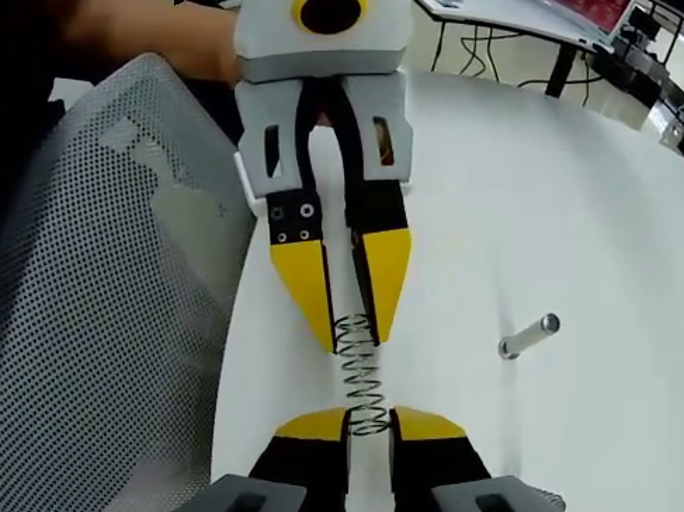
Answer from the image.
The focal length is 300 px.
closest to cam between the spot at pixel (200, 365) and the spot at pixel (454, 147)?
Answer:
For the spot at pixel (200, 365) versus the spot at pixel (454, 147), closer to the camera is the spot at pixel (200, 365).
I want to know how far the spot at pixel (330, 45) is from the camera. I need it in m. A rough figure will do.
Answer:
The depth at the spot at pixel (330, 45) is 0.10 meters.
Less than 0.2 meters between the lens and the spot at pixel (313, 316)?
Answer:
Yep.
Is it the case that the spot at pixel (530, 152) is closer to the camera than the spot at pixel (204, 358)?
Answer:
Nope.
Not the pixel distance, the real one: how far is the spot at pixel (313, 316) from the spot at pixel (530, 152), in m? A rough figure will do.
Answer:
Going straight from the spot at pixel (313, 316) to the spot at pixel (530, 152) covers 0.32 meters.
